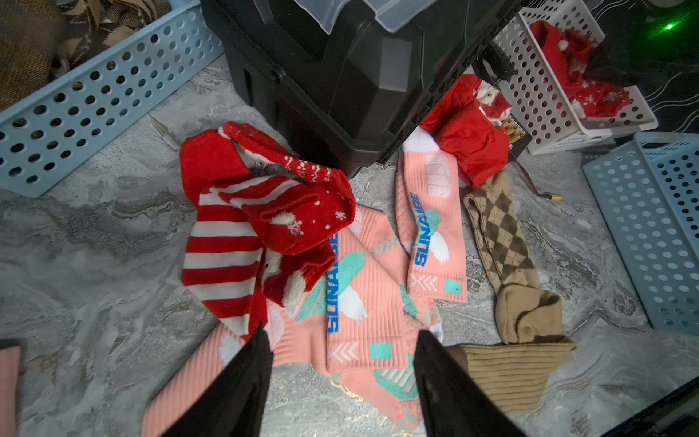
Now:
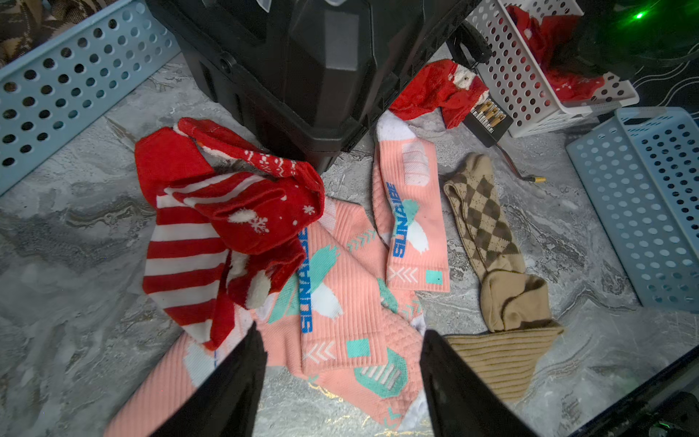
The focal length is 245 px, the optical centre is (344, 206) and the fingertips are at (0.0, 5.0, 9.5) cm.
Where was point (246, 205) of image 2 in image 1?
[286, 208]
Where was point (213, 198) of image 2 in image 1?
[255, 199]
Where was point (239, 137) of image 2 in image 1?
[274, 142]
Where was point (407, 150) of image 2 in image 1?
[431, 162]
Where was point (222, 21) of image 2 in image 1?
[277, 37]
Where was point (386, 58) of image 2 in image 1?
[431, 80]
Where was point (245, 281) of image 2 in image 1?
[281, 280]
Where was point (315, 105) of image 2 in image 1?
[360, 120]
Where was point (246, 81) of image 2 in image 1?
[294, 92]
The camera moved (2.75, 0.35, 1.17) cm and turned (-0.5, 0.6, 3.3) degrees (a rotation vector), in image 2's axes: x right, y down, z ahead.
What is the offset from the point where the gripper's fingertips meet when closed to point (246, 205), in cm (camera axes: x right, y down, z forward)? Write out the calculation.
Same point in image 1: (286, 208)
Lens distortion: small
Without the rotation = (286, 208) rotated by (0.5, -0.6, -3.3) degrees = (283, 209)
Disparity in x = 283 - 246 = 37 px
Pixels from centre = 283 - 344 = -61 px
Depth = (focal length * move right - pixels from centre * move ahead) / disparity = (245 * 2.75 - (-61) * 1.17) / 37 = (673.75 - (-71.37)) / 37 = 745.12 / 37 = 20.1 cm
Right of the camera = (x - centre x) * depth / focal length = (246 - 344) * 20.1 / 245 = -8.0 cm
Down from the camera = (y - centre y) * depth / focal length = (205 - 206) * 20.1 / 245 = -0.1 cm
Offset = (right, down, depth) - fingertips = (-8.0, -0.1, 20.1) - (0.0, 5.0, 9.5) = (-8.0, -5.1, 10.6) cm
Between the fingers? no
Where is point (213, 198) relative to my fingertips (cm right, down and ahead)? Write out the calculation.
Same point in image 1: (255, 199)
Lens distortion: small
Without the rotation = (255, 199) rotated by (0.5, -0.6, -3.3) degrees = (252, 202)
Disparity in x = 252 - 213 = 39 px
Pixels from centre = 252 - 344 = -92 px
Depth = (focal length * move right - pixels from centre * move ahead) / disparity = (245 * 2.75 - (-92) * 1.17) / 39 = (673.75 - (-107.64)) / 39 = 781.39 / 39 = 20.0 cm
Right of the camera = (x - centre x) * depth / focal length = (213 - 344) * 20.0 / 245 = -10.7 cm
Down from the camera = (y - centre y) * depth / focal length = (198 - 206) * 20.0 / 245 = -0.7 cm
Offset = (right, down, depth) - fingertips = (-10.7, -0.7, 20.0) - (0.0, 5.0, 9.5) = (-10.7, -5.7, 10.5) cm
Between the fingers? no
